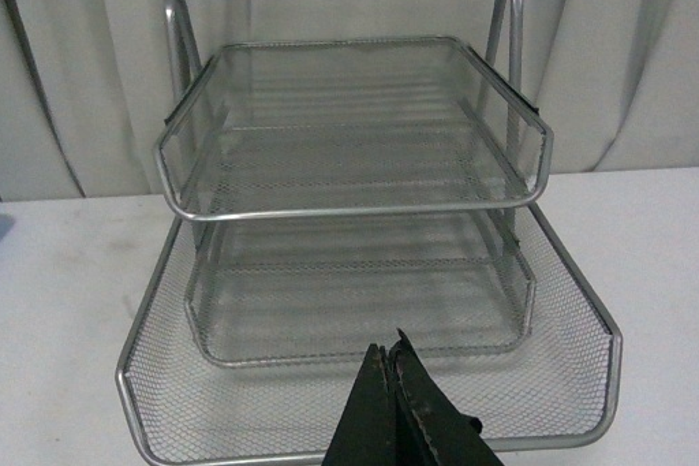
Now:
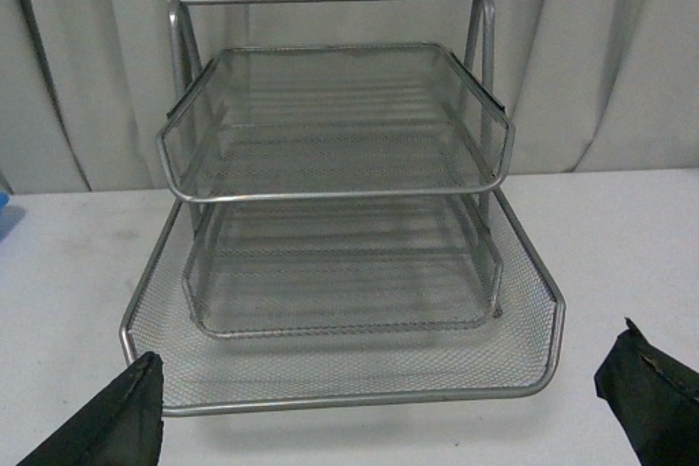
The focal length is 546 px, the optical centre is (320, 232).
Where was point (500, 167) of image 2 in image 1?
[538, 177]
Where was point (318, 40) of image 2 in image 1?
[326, 35]
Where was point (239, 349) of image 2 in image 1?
[247, 375]
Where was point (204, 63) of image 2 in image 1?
[203, 61]
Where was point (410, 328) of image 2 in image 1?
[432, 349]
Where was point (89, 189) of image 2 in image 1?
[82, 195]
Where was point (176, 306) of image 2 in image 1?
[179, 338]
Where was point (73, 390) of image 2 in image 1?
[66, 424]
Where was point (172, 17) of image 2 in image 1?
[168, 11]
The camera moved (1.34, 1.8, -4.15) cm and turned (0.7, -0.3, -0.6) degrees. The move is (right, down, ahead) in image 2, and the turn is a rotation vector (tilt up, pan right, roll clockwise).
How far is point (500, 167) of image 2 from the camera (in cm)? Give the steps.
Match in image 1: (538, 177)
Lens distortion: small
Corrected for the turn = (538, 177) rotated by (-0.7, 0.3, 0.6) degrees = (542, 186)
Disparity in x = 542 - 500 = 42 px
Pixels from centre = 542 - 320 = 222 px
Depth = (focal length · move right - pixels from centre · move ahead) / disparity = (546 · 1.34 - 222 · (-4.15)) / 42 = (731.64 - (-921.3)) / 42 = 1652.94 / 42 = 39.4 cm
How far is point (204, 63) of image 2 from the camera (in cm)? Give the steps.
Match in image 1: (203, 61)
Lens distortion: small
Corrected for the turn = (203, 61) rotated by (-0.7, 0.3, 0.6) degrees = (208, 67)
Disparity in x = 208 - 204 = 4 px, too small to triangulate
Depth by eye ≈ 65.0 cm
